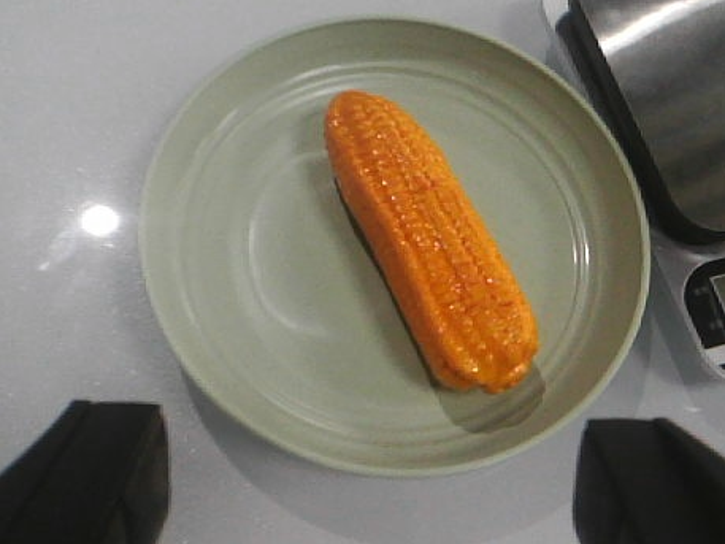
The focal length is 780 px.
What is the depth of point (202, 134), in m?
0.319
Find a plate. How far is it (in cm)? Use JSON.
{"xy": [275, 308], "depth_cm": 30.6}
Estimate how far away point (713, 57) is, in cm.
34.1
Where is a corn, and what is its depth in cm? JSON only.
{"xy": [454, 289], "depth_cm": 27.7}
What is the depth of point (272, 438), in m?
0.261
